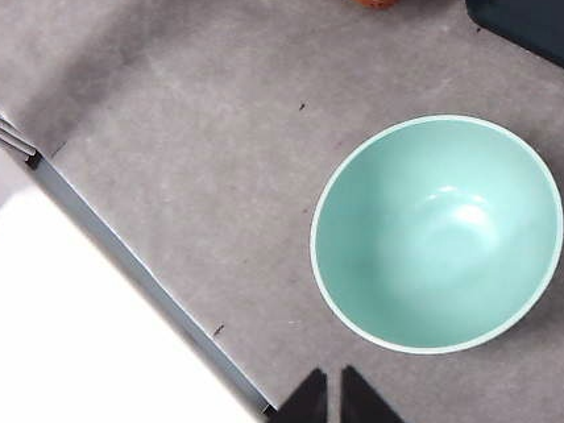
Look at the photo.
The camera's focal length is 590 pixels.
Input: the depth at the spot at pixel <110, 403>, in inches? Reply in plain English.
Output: The range from the camera to the spot at pixel <110, 403> is 15.1 inches.
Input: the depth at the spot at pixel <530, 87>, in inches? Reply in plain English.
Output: The range from the camera to the spot at pixel <530, 87> is 13.4 inches.
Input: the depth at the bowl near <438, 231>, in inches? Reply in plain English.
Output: The range from the camera to the bowl near <438, 231> is 12.9 inches.
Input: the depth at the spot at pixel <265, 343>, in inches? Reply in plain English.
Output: The range from the camera to the spot at pixel <265, 343> is 13.8 inches.
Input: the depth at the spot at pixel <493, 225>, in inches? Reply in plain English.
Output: The range from the camera to the spot at pixel <493, 225> is 12.3 inches.
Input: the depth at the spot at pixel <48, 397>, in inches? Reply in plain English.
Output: The range from the camera to the spot at pixel <48, 397> is 16.0 inches.
